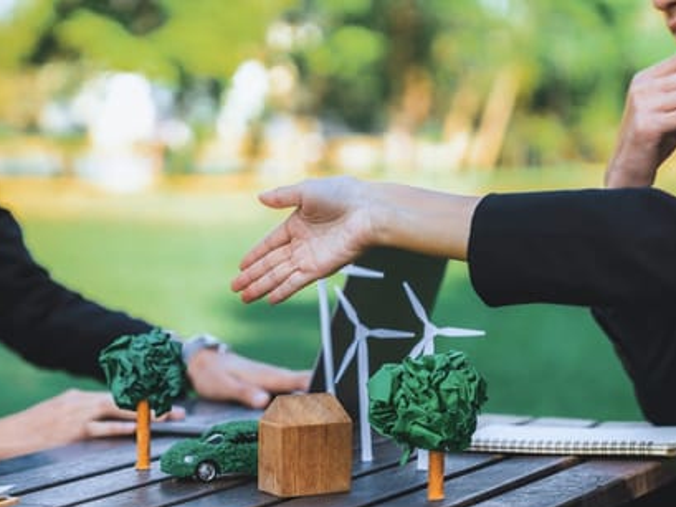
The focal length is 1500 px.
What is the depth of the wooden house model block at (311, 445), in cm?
192.7
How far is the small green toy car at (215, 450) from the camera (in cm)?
201.4
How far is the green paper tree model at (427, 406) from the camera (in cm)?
183.4
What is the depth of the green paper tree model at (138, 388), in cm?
218.2
